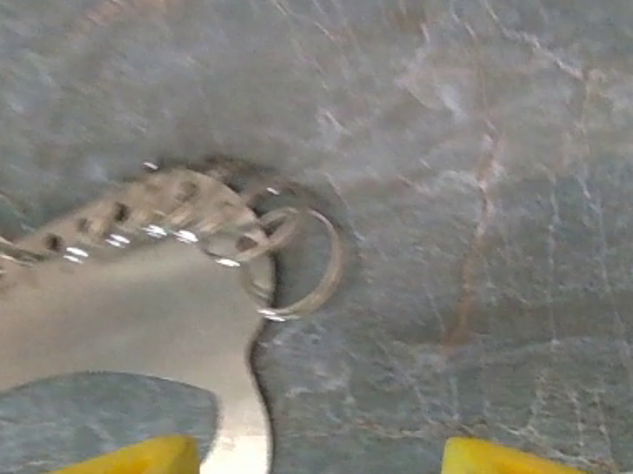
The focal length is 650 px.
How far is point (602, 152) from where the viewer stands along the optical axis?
0.12 metres

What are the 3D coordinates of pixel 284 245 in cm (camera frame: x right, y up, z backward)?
(-0.7, -0.2, -13.7)

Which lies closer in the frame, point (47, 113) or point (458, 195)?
point (458, 195)

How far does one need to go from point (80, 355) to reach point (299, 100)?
80mm

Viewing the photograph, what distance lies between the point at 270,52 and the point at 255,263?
45mm

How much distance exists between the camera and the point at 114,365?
15.2cm

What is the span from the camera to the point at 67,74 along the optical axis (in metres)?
0.15

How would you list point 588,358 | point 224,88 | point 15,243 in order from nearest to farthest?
1. point 588,358
2. point 224,88
3. point 15,243

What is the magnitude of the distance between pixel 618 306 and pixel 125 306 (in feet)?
0.34

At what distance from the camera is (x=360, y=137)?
0.13m

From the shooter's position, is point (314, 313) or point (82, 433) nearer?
point (314, 313)

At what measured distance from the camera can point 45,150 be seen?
15.8cm

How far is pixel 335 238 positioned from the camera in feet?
0.44

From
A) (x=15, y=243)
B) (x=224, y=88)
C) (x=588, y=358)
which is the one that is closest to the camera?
(x=588, y=358)

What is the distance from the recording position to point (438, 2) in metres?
0.12

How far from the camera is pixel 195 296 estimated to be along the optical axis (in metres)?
0.14

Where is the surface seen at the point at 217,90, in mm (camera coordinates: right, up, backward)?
(-22, 32, -141)

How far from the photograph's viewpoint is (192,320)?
14.5 cm

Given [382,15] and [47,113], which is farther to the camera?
[47,113]

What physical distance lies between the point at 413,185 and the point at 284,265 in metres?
0.03

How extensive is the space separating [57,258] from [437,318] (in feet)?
0.30

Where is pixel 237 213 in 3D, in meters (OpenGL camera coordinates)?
(-0.017, 0.005, -0.140)

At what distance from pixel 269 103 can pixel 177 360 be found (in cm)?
6.0
